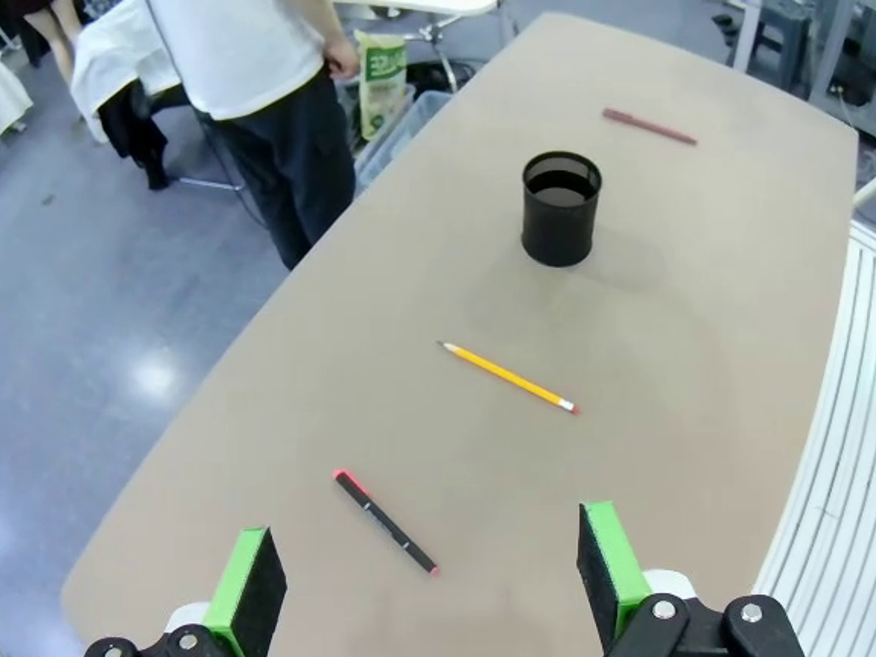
What is the distance between the camera and the yellow-orange pencil seen at column 508, row 377?
[1] 32.2 centimeters [2] 54.6 centimeters [3] 92.6 centimeters [4] 157.0 centimeters
[2] 54.6 centimeters
Set the gripper width for the pen holder: how wide is it?
[1] 7.4 centimeters [2] 3.8 centimeters
[1] 7.4 centimeters
Between the reddish-brown pencil seen at column 650, row 125 and the pen holder, what's closest to the camera?
[1] the reddish-brown pencil [2] the pen holder
[2] the pen holder
